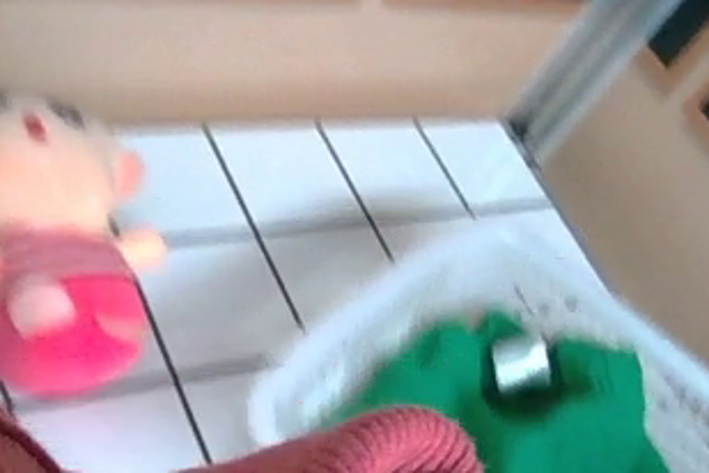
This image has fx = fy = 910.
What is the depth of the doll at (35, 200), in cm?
49.0
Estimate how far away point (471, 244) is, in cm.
57.5
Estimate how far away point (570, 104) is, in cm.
82.0
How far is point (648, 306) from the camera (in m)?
0.80
